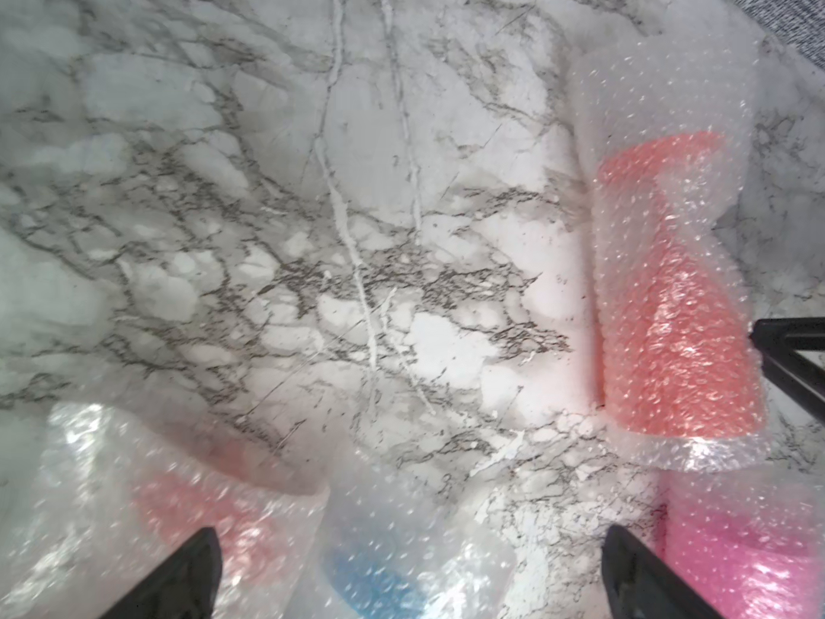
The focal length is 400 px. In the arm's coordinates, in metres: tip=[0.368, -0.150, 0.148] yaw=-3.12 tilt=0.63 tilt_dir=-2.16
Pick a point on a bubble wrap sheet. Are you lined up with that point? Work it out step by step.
Bubble wrap sheet: pixel (124, 495)
Spot straight below the gripper: (309, 424)
Error right in the picture ≈ -0.073 m
Error up in the picture ≈ -0.005 m
Picture right, in the arm's axes = (cos(yaw), sin(yaw)) = (cos(-3.12), sin(-3.12)) = (-1.000, -0.022)
Picture up, in the arm's axes = (-sin(yaw), cos(yaw)) = (0.022, -1.000)
Move = error right × picture right + error up × picture up = -0.073 × (-1.000, -0.022) + (-0.005) × (0.022, -1.000) = (0.073, 0.007) m
Goal = tip + move = (0.368, -0.150) + (0.073, 0.007) = (0.441, -0.143) m
Length of the move = √(0.073² + 0.007²) = 0.073 m
Lined up (within 0.02 m)? 0.073 ≥ 0.02, so no
